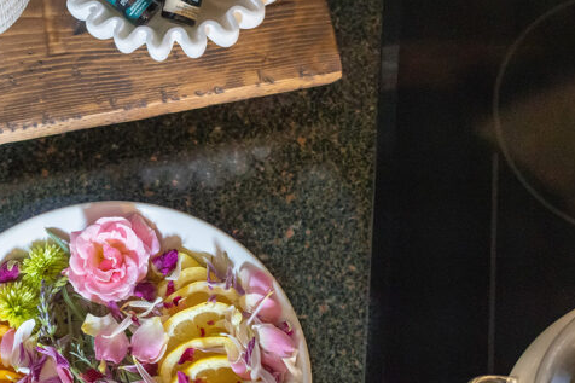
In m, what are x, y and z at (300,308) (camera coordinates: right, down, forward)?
(0.01, 0.10, 0.79)

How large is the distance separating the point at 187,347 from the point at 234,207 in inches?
5.8

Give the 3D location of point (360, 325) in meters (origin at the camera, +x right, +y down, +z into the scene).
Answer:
(0.06, 0.11, 0.79)

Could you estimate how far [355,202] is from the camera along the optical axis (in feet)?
2.72

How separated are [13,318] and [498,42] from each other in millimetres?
481

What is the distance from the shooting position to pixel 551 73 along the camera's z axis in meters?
0.86

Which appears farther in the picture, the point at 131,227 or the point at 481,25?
the point at 481,25

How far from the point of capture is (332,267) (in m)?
0.81

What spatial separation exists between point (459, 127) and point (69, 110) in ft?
1.08

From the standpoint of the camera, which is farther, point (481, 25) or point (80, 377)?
point (481, 25)

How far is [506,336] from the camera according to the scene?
77cm

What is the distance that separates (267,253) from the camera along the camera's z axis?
808mm

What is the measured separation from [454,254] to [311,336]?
0.14 m

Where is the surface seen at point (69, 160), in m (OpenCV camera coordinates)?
(-0.19, -0.03, 0.83)

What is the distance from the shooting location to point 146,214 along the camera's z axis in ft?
2.50

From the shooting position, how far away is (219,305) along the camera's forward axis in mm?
735

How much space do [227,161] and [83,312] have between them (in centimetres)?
18

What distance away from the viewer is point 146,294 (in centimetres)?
75

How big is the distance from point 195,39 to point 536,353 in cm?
35

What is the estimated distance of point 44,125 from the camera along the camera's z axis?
780 mm
